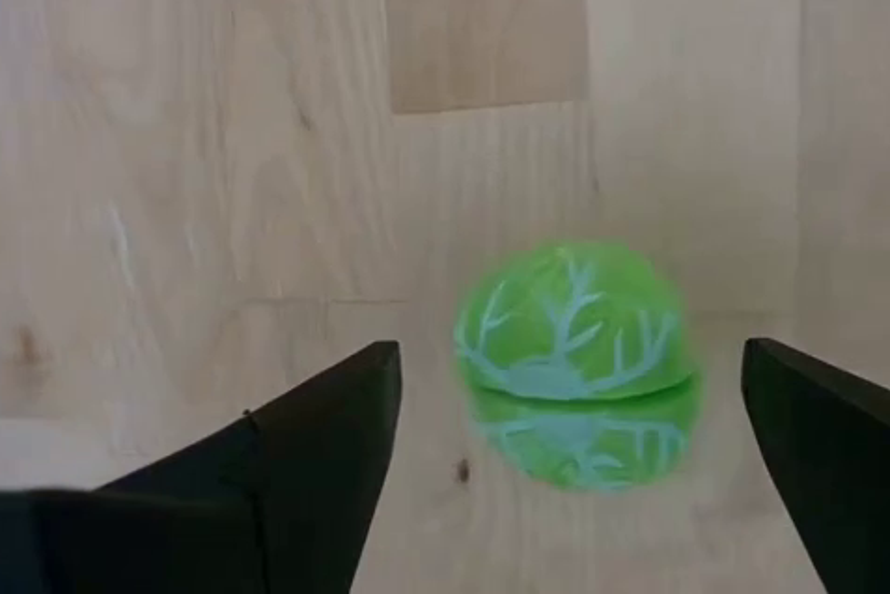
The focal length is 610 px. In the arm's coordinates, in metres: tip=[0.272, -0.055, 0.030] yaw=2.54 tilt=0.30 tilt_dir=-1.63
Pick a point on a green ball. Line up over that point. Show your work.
Green ball: at (577, 368)
Going straight down, the gripper lands at: (571, 361)
Offset right in the image ≈ 0.002 m
Offset up in the image ≈ -0.001 m
Image right, in the arm's axes = (cos(yaw), sin(yaw)) = (cos(2.54), sin(2.54)) = (-0.824, 0.566)
Image up, in the arm's axes = (-sin(yaw), cos(yaw)) = (-0.566, -0.824)
Move = offset right * image right + offset up * image up = 0.002 * (-0.824, 0.566) + (-0.001) * (-0.566, -0.824) = (-0.001, 0.002) m
New position = tip + move = (0.272, -0.055) + (-0.001, 0.002) = (0.271, -0.053) m
Distance to move = sqrt((-0.001)^2 + 0.002^2) = 0.002 m
Lined up before moving (within 0.02 m)? 0.002 < 0.02, so yes
